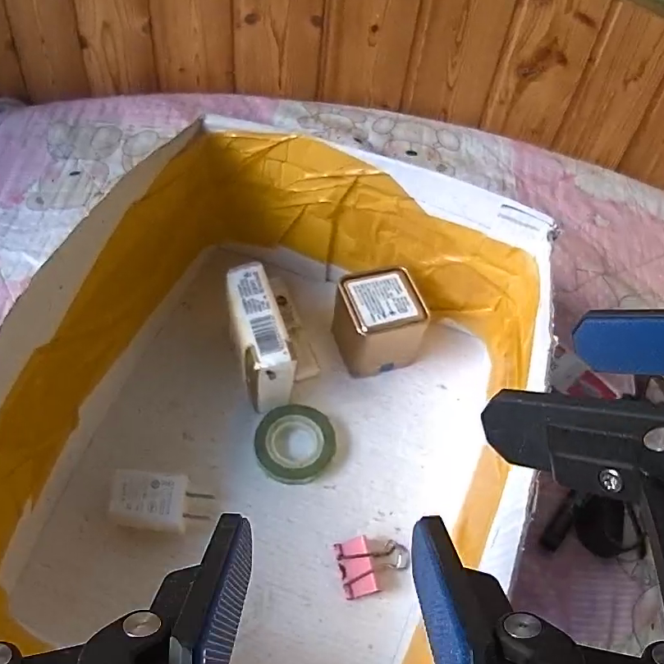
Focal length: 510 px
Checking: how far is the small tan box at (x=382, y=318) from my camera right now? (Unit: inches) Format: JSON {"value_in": 11.5}
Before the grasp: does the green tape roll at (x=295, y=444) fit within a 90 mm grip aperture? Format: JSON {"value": true}
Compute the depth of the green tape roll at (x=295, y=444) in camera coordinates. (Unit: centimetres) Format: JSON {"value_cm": 29.8}
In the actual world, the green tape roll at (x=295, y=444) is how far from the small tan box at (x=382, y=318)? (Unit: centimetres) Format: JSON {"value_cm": 8.9}
